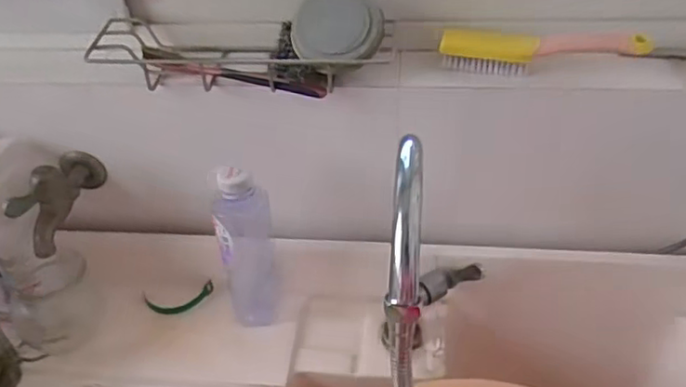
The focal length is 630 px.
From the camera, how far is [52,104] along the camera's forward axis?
2.269ft

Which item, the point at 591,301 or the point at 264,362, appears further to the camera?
the point at 591,301

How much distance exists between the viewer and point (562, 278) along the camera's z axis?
723 mm

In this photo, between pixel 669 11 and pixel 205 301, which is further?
pixel 205 301

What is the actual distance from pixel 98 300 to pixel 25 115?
21.6 cm

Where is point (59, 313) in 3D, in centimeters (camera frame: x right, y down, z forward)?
(-29.8, 12.6, 66.6)

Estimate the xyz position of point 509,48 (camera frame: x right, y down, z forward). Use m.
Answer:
(0.154, -0.134, 0.585)

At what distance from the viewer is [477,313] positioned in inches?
28.99

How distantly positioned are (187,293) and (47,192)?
0.646ft

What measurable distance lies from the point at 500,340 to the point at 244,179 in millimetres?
363

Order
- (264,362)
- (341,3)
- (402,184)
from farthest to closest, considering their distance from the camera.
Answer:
(264,362) → (341,3) → (402,184)

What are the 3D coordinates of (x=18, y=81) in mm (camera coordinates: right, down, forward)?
(-350, -121, 682)

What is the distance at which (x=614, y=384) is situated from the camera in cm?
71.1

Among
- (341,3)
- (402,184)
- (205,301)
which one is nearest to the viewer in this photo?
(402,184)

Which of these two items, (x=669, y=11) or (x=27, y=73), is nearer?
(x=669, y=11)

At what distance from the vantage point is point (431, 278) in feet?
2.14

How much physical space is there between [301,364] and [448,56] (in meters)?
0.34

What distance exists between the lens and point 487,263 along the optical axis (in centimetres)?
72.8

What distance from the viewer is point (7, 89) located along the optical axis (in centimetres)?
68.3

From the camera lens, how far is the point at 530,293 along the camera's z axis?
730 millimetres

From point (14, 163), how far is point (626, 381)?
705 millimetres

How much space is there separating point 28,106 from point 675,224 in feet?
2.33

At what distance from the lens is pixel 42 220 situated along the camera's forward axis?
2.047ft
